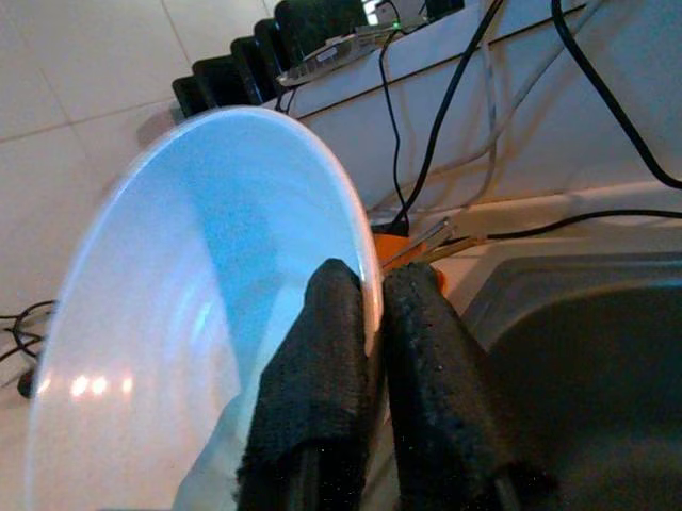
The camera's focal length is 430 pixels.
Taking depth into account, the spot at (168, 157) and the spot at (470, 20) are 0.324 m apart.
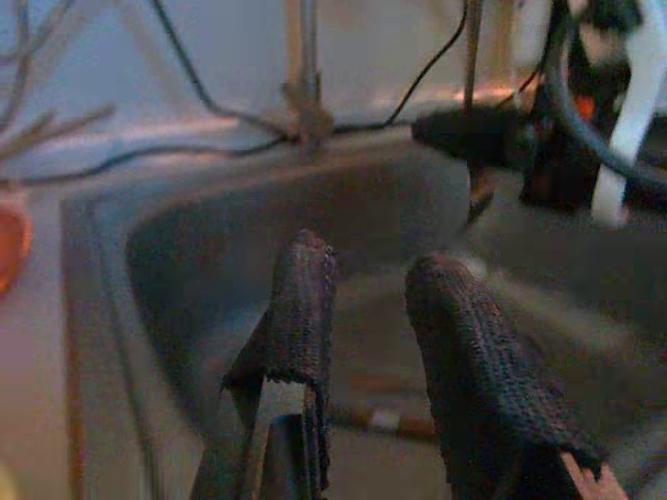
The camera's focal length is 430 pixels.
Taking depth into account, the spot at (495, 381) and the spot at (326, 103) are 0.523 m apart.
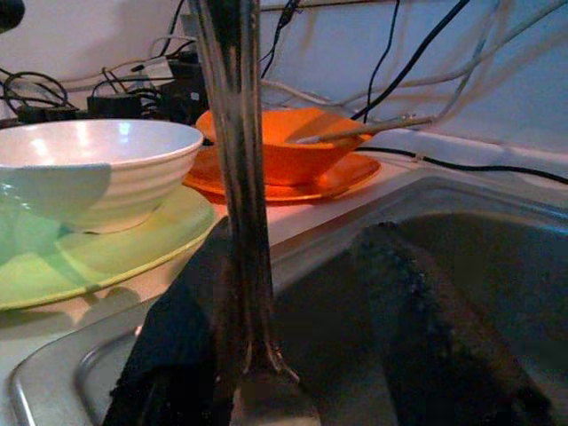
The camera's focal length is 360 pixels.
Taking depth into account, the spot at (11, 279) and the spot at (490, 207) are 0.399 m apart.
